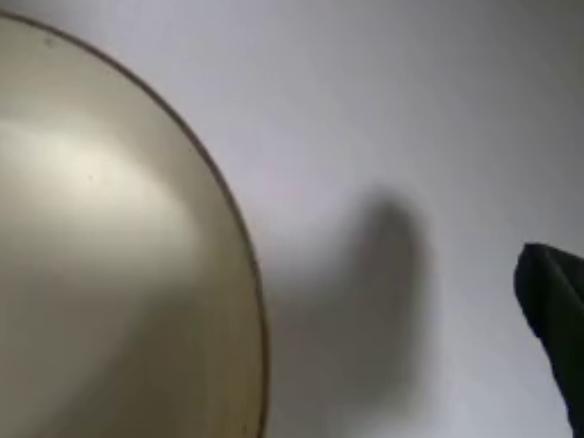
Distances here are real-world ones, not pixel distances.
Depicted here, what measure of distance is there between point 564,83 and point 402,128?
41mm

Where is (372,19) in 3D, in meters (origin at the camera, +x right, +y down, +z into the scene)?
(0.020, -0.050, 0.197)

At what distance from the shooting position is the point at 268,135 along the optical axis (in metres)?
0.19

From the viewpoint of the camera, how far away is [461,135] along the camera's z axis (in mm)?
189

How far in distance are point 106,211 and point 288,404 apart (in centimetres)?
6.1

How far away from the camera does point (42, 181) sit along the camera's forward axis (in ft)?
0.55

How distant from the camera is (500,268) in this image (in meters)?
0.18

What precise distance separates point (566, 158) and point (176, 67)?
0.10 metres

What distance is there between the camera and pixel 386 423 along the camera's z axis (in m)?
0.17

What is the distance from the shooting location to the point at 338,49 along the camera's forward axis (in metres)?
0.19

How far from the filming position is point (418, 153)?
7.36 inches

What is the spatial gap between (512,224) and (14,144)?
118 mm

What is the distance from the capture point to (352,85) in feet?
0.63

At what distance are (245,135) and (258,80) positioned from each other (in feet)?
0.05

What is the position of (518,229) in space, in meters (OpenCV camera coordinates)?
(0.052, 0.003, 0.183)

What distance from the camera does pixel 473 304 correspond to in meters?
0.18

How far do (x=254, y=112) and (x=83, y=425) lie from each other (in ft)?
0.28

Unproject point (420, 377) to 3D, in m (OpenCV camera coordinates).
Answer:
(0.029, 0.036, 0.172)
